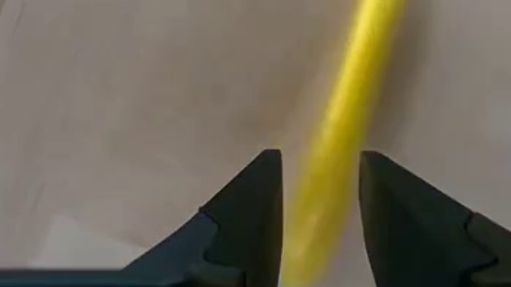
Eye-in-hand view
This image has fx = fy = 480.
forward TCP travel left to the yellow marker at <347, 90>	0.8 in.
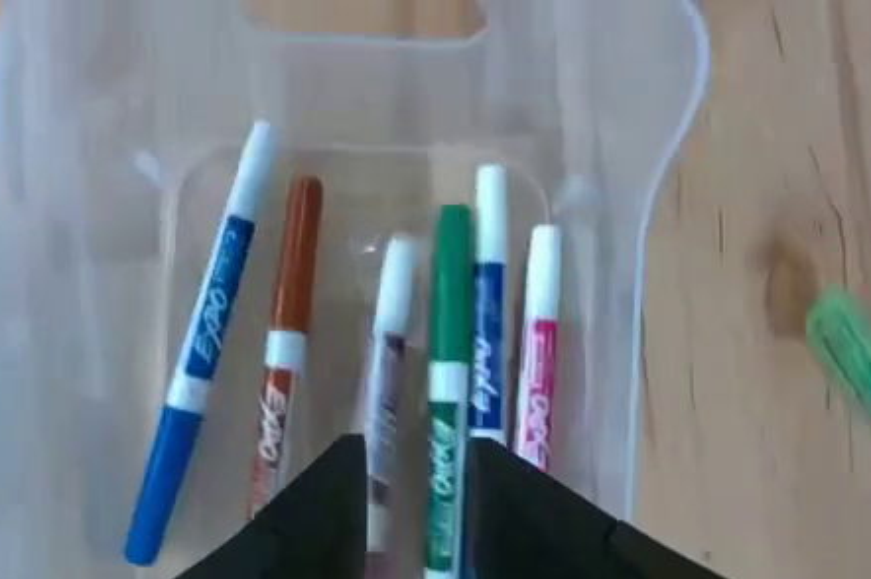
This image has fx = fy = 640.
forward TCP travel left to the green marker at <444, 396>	2.9 in.
